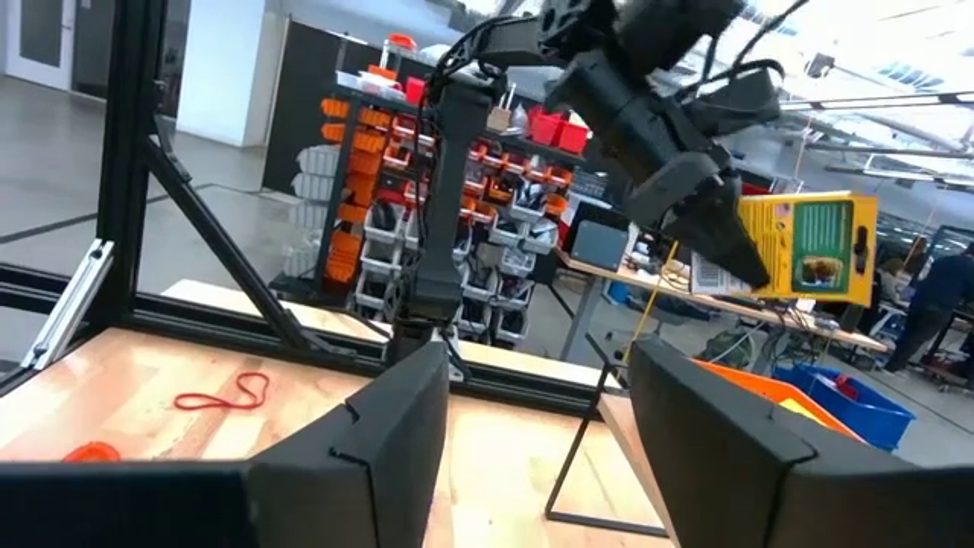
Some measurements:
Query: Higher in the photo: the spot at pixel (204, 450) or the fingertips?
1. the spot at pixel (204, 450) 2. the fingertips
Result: 2.
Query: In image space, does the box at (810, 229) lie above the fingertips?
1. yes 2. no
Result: 1.
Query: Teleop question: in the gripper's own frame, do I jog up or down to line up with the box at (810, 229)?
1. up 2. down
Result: 2.
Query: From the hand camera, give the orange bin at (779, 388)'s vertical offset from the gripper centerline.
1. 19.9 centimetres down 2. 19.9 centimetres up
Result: 1.
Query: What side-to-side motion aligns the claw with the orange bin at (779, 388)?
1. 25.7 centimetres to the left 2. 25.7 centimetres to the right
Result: 2.
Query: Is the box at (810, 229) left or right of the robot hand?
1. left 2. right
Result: 2.
